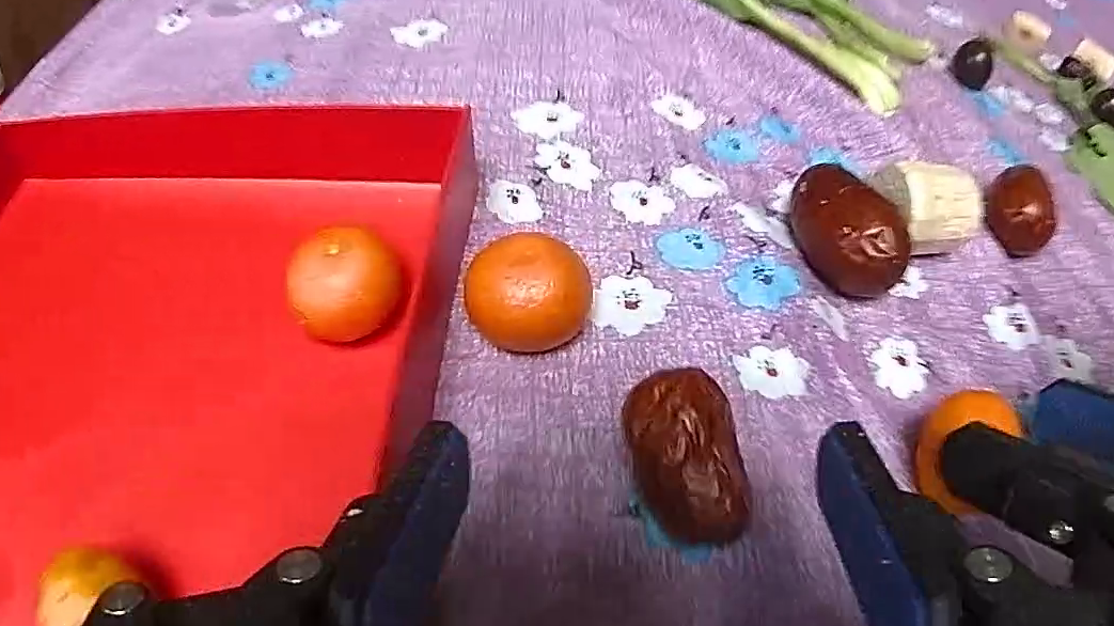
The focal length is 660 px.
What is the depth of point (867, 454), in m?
0.10
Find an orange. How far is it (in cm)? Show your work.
Position in the image: (524, 284)
Edge pixels: (464, 292), (591, 292)
Apparent span = 591 - 464 = 127 px
Physical span ≈ 3.3 cm
Distance = focal length * physical span / apparent span = 660 * 3.3 / 127 = 17.1 cm
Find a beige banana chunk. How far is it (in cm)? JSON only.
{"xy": [940, 202], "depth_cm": 19.9}
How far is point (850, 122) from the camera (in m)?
0.26
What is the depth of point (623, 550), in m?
0.14
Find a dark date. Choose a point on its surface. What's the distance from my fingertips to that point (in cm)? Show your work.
Where the fingertips would meet: pixel (642, 430), depth ≈ 13.1 cm
Dark date: pixel (678, 424), depth ≈ 14.4 cm
Ahead = object depth - fingertip depth = 14.4 - 13.1 = 1.3 cm
Right of the fingertips ≈ 0.8 cm
Down from the fingertips ≈ 0.2 cm
Straight-line distance = sqrt(ahead^2 + right^2 + down^2) = sqrt(1.3^2 + 0.8^2 + 0.2^2) = 1.5 cm
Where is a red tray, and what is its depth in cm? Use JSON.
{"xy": [97, 269], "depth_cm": 17.4}
